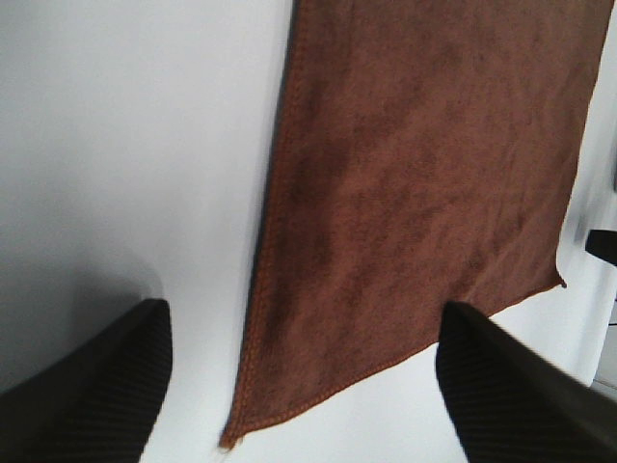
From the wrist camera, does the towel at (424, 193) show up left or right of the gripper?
right
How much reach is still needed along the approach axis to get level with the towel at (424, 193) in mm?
96
